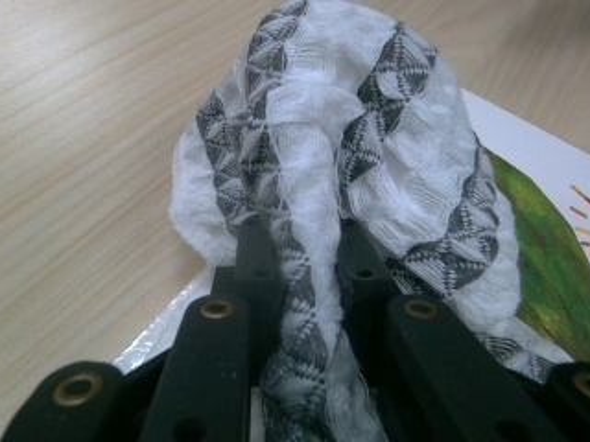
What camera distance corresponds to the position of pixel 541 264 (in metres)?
0.137

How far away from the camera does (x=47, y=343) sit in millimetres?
110

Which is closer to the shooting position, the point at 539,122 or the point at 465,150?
the point at 465,150

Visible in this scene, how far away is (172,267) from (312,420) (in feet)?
0.245

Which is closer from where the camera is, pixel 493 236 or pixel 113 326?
pixel 493 236

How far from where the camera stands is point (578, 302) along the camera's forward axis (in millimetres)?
131

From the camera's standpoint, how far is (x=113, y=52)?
17.3 centimetres

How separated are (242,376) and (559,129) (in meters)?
0.195

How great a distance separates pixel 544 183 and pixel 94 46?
0.195 m

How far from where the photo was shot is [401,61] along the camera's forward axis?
0.282 feet

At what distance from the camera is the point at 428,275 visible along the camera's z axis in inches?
3.11

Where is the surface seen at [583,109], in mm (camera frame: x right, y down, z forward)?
(135, -52, 200)

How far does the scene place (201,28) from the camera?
19.0cm

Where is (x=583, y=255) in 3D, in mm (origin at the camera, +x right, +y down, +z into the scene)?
(95, 11, 141)

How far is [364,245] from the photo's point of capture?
0.079 m

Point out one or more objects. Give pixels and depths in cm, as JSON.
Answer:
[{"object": "white-and-grey patterned cloth", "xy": [345, 157], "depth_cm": 8.5}]

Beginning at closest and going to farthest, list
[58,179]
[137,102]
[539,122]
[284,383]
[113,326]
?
[284,383], [113,326], [58,179], [137,102], [539,122]

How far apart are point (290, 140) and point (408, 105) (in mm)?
26
